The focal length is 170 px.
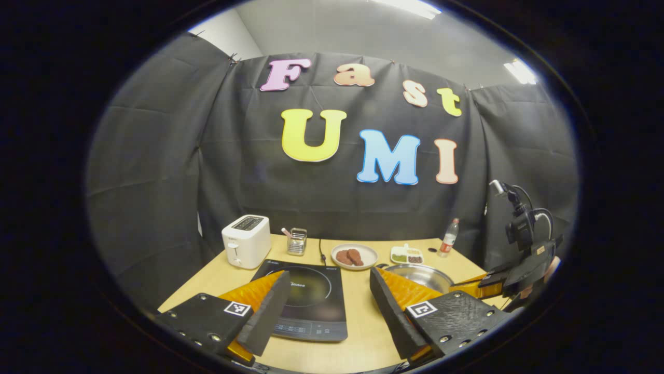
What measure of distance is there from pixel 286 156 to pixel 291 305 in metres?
0.773

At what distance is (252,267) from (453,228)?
3.054 feet

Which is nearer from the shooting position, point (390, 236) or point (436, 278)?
point (436, 278)

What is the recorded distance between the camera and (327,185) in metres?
0.886

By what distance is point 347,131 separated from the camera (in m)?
0.844

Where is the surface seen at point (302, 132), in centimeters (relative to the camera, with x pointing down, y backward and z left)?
(-35.5, -83.1, 16.2)

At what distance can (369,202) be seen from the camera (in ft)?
2.976

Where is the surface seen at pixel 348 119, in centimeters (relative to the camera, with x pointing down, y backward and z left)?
(-44.2, -83.4, -9.1)

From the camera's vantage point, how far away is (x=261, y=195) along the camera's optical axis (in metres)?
0.875

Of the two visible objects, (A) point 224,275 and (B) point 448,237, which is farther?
(B) point 448,237

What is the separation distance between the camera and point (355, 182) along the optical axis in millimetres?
889

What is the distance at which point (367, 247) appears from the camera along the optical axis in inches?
30.27

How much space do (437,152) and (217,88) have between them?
159.3 cm

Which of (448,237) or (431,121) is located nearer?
(448,237)

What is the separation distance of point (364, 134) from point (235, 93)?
0.899 meters

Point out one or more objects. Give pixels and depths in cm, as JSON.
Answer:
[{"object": "pot", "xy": [423, 275], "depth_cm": 50.5}, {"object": "cooktop", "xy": [308, 298], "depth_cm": 37.3}]

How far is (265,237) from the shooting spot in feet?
2.144

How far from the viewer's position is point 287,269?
505mm
